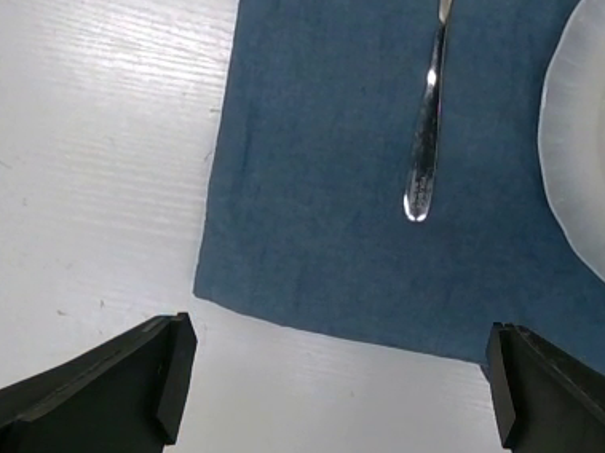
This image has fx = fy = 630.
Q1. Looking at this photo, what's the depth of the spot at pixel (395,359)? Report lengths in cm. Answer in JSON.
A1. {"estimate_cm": 37.8}

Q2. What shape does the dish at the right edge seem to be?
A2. Round, with a wavy rim

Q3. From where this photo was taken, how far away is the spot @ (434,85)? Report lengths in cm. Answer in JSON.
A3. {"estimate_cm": 33.5}

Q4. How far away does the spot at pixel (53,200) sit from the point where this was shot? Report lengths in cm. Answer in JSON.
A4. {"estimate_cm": 37.2}

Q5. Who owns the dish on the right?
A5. Can't tell from the photo

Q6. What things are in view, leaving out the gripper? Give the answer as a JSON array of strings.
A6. ["blue cloth", "metal utensil handle", "white dish", "white wooden surface"]

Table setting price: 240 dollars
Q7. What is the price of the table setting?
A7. The table setting costs 240 dollars.

